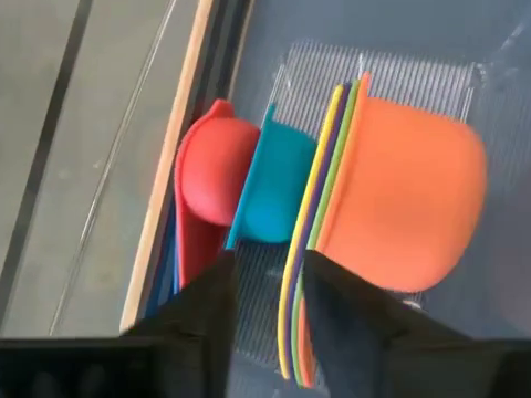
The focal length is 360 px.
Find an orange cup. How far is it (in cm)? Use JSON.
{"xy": [405, 206], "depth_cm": 13.9}
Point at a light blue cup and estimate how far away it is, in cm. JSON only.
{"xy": [280, 169], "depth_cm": 16.4}
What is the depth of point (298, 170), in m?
0.164
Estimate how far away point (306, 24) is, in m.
0.234
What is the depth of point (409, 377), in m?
0.051
